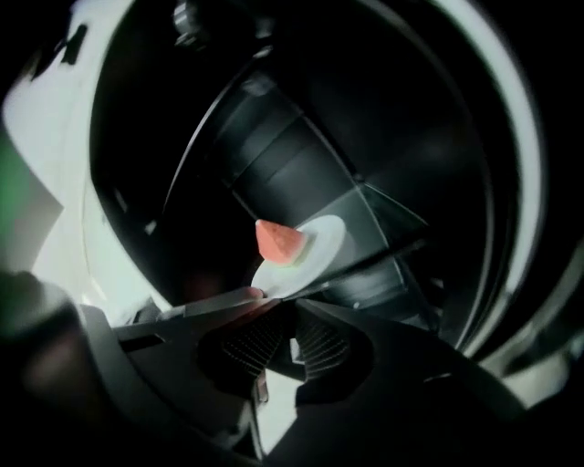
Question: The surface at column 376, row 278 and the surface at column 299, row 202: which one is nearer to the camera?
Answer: The surface at column 299, row 202

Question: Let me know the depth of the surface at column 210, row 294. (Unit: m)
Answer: 0.218 m

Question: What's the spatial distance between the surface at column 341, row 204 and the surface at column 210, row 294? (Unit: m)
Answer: 0.345 m

